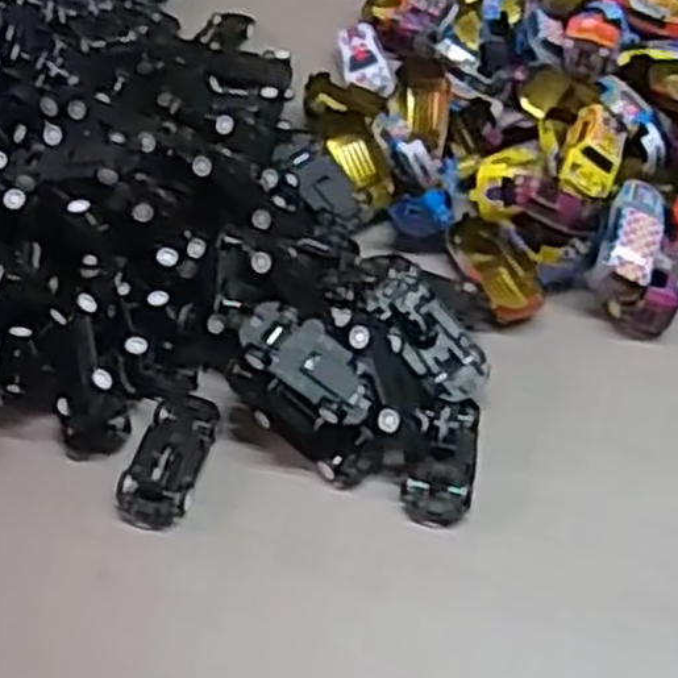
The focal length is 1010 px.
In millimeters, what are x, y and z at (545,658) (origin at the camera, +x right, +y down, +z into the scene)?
(79, 125, 408)

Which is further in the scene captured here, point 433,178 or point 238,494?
point 433,178

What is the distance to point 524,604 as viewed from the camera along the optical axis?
41.7cm

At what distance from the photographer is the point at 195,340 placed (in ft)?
1.54

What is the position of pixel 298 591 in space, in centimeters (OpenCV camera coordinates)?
(-1.7, 10.0, 40.4)

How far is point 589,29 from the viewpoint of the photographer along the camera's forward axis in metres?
0.58

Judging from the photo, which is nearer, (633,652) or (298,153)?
(633,652)

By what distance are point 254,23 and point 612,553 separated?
41.5 cm

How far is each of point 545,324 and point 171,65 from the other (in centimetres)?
24.0

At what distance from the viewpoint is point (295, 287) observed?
464 millimetres

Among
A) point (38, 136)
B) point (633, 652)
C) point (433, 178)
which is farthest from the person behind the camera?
point (433, 178)

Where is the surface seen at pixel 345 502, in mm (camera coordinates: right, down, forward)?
(2, 68, 428)

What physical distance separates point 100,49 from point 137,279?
0.13 m

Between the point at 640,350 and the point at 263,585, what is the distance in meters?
0.22

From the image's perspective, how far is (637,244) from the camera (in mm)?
494

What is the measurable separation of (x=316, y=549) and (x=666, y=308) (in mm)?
202

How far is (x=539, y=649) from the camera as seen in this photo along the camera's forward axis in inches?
16.11

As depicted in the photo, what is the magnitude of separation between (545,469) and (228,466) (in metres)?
0.14

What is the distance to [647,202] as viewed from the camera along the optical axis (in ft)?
1.68

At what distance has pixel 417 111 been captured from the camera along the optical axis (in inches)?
21.63

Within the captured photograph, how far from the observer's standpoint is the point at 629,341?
50.4cm

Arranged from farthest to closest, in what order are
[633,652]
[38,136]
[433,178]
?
[433,178]
[38,136]
[633,652]
